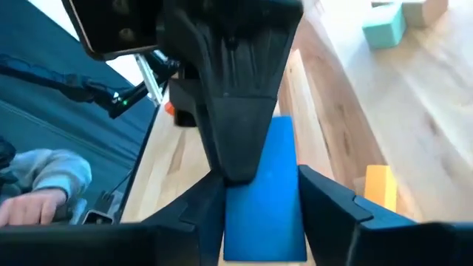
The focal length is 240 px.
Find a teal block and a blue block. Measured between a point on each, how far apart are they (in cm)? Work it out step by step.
Teal block: pixel (385, 22), depth ~ 23.7 cm
Blue block: pixel (263, 236), depth ~ 8.7 cm
Offset in the image plane ~ 20.0 cm
Depth offset = 23.7 - 8.7 = 15.0 cm
Total distance = sqrt(offset in the image plane**2 + depth offset**2) = sqrt(20.0**2 + 15.0**2) = 25.0 cm
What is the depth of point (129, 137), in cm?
233.1
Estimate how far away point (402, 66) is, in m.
0.233
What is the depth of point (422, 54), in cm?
22.7
